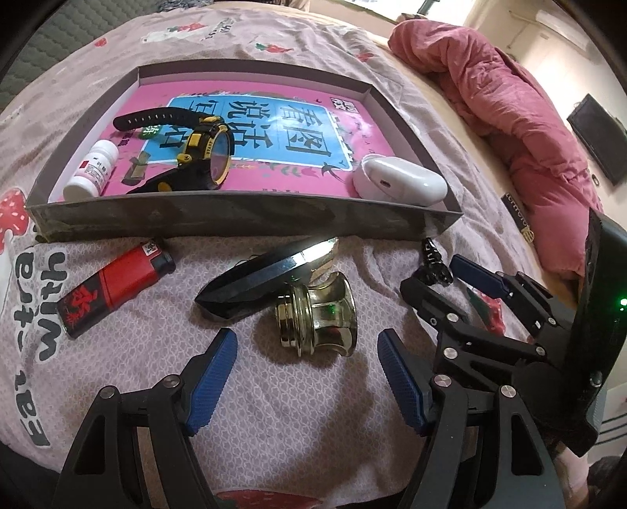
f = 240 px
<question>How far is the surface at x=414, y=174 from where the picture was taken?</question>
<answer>13.8 centimetres</answer>
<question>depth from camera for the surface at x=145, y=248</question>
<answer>11.3 centimetres</answer>
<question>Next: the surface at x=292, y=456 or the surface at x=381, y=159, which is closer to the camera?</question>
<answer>The surface at x=292, y=456</answer>
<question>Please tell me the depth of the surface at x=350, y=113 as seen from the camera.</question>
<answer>23.7 centimetres</answer>
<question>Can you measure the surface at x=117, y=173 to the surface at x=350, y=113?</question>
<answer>24.4 centimetres</answer>
